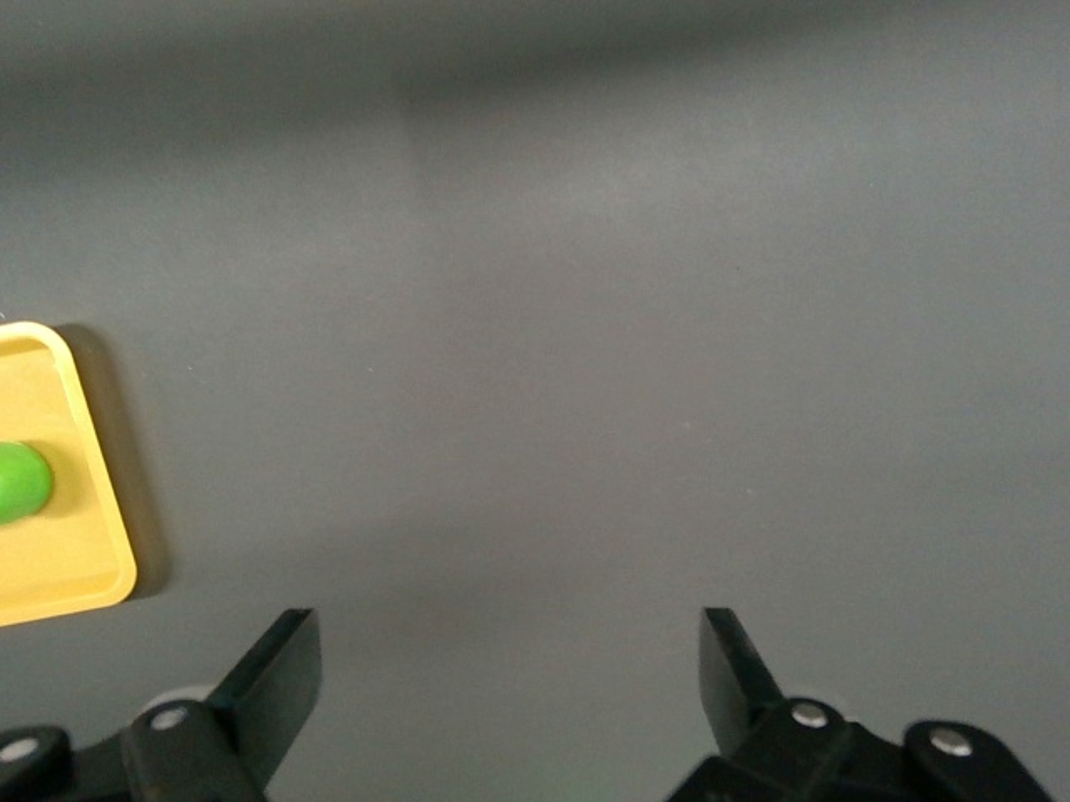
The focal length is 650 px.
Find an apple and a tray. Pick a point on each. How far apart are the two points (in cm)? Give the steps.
Apple: pixel (19, 482), depth: about 55.8 cm
Tray: pixel (77, 578), depth: about 61.2 cm
Difference across the image: about 10.0 cm
Depth difference = 61.2 - 55.8 = 5.4 cm
Distance = sqrt(difference across the image^2 + depth difference^2) = sqrt(10.0^2 + 5.4^2) = 11.4 cm
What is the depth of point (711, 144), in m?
0.552
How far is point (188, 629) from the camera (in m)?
0.623
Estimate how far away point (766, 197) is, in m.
0.559
